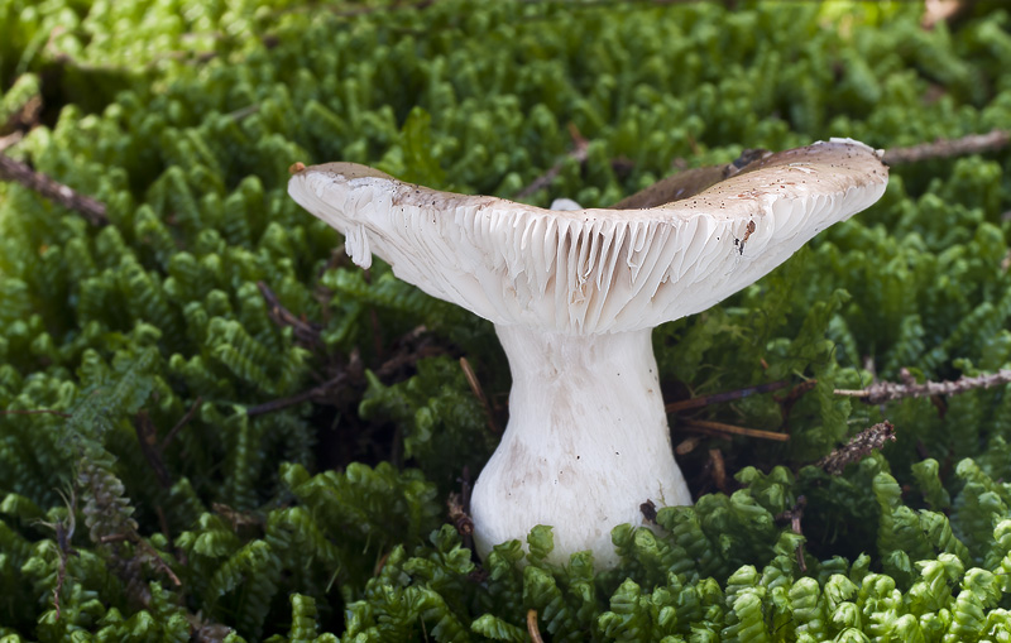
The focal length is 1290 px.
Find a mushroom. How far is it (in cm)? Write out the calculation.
Pixel: (587, 311)
Edge pixels: (506, 346), (885, 185)
Apparent size = √((885 - 506)² + (346 - 185)²) = 412 px
True size ≈ 6.0 cm
Depth = focal length × true size / apparent size = 1290 × 6.0 / 412 = 18.8 cm
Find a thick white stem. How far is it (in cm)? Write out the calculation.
Pixel: (576, 442)
Edge pixels: (554, 558), (609, 334)
Apparent size = √((609 - 554)² + (558 - 334)²) = 231 px
True size ≈ 3.7 cm
Depth = focal length × true size / apparent size = 1290 × 3.7 / 231 = 20.7 cm
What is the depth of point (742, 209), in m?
0.17
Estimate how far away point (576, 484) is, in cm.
20.2
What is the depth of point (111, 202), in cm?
29.6
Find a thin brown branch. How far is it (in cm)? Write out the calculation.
Pixel: (723, 397)
Edge pixels: (664, 408), (789, 383)
Apparent size = √((789 - 664)² + (408 - 383)²) = 127 px
True size ≈ 2.3 cm
Depth = focal length × true size / apparent size = 1290 × 2.3 / 127 = 23.4 cm
